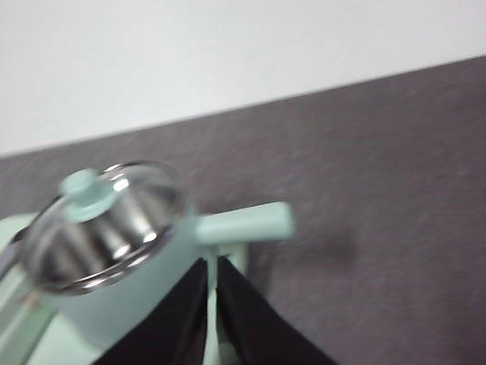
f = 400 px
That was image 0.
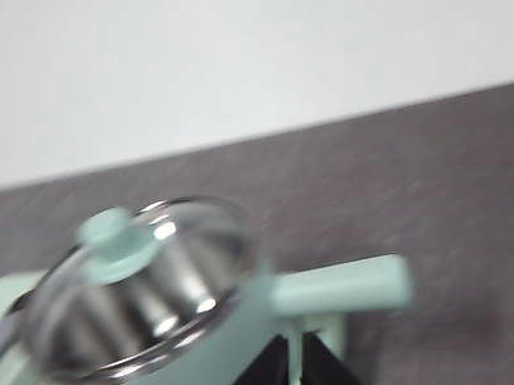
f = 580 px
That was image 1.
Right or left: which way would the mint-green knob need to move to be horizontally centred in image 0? right
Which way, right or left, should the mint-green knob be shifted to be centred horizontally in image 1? right
